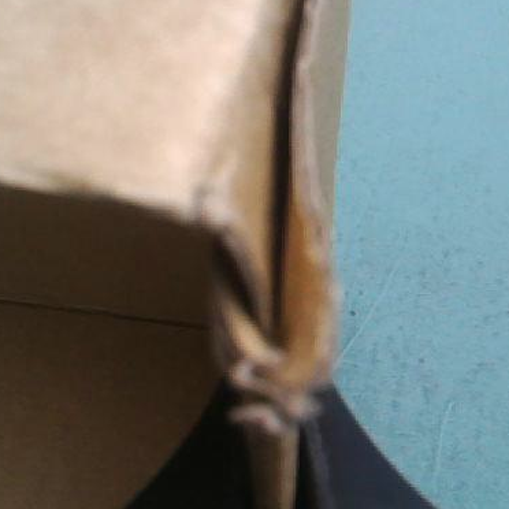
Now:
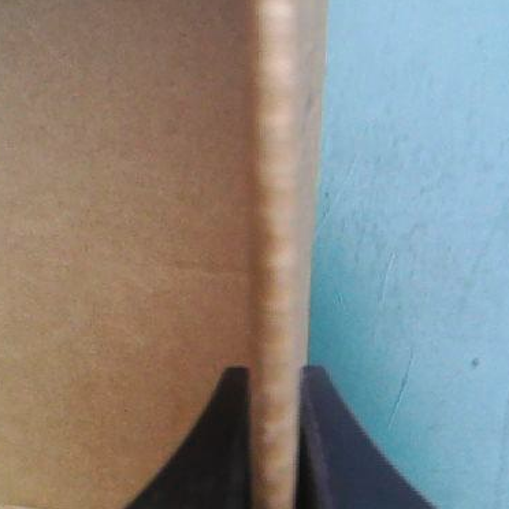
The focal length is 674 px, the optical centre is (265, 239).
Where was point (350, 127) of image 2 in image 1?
[387, 231]
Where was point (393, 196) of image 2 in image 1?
[446, 322]
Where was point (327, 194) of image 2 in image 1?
[355, 313]
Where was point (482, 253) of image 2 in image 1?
out of view
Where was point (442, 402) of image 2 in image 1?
out of view
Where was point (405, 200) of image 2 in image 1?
[464, 329]
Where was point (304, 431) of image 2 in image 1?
on the gripper
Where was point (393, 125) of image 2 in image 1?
[443, 232]
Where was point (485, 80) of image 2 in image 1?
out of view
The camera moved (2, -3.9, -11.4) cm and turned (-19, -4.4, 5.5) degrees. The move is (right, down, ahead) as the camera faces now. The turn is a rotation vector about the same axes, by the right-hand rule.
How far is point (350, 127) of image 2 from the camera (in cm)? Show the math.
Match in image 1: (387, 231)
Lens distortion: small
Corrected for the turn = (387, 231) rotated by (19, 4.4, -5.5) degrees = (439, -20)
Parallax in y = -20 − 127 = -147 px
Pixels from centre = -20 − 239 = -259 px
Depth = (focal length × move down − pixels from centre × move ahead) / parallax = (674 × (-3.9) − (-259) × (-11.4)) / (-147) = (-2628.6 − 2952.6) / (-147) = -5581.2 / (-147) = 38.0 cm
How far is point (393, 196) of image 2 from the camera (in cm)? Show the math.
Match in image 1: (446, 322)
Lens distortion: small
Corrected for the turn = (446, 322) rotated by (19, 4.4, -5.5) degrees = (504, 74)
Parallax in y = 74 − 196 = -122 px
Pixels from centre = 74 − 239 = -165 px
Depth = (focal length × move down − pixels from centre × move ahead) / parallax = (674 × (-3.9) − (-165) × (-11.4)) / (-122) = (-2628.6 − 1881) / (-122) = -4509.6 / (-122) = 37.0 cm
